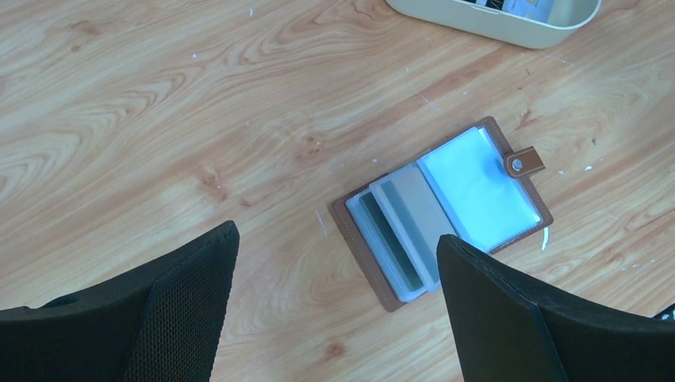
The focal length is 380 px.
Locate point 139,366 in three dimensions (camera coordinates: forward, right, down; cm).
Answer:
(7.7, -4.0, 3.6)

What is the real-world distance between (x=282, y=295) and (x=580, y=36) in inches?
14.34

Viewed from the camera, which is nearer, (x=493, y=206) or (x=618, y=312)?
(x=618, y=312)

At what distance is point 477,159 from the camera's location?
31.7 cm

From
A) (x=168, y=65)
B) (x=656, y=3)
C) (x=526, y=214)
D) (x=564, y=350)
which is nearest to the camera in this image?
(x=564, y=350)

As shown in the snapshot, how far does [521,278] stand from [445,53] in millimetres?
299

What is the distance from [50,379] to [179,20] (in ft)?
1.15

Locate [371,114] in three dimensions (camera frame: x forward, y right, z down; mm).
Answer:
(338, 30, -68)

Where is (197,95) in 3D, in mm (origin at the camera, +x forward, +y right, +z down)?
(332, -122, -83)

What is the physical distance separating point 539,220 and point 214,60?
30.8cm

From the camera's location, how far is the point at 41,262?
30.9 centimetres

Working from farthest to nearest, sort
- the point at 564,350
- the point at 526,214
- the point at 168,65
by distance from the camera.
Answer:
1. the point at 168,65
2. the point at 526,214
3. the point at 564,350

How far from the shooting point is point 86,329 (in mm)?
61

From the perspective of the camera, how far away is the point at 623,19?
1.187 ft

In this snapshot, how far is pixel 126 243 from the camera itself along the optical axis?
12.36 inches

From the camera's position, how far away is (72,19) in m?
0.34

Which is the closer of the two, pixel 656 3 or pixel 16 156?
pixel 16 156

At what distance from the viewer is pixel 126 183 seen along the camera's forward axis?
32.0cm

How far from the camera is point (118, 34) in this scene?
1.100 ft

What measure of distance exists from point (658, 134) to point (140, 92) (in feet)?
1.55

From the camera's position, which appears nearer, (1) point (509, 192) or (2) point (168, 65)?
(1) point (509, 192)

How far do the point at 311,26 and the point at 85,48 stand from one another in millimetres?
200

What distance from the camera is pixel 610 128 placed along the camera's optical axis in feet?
1.14
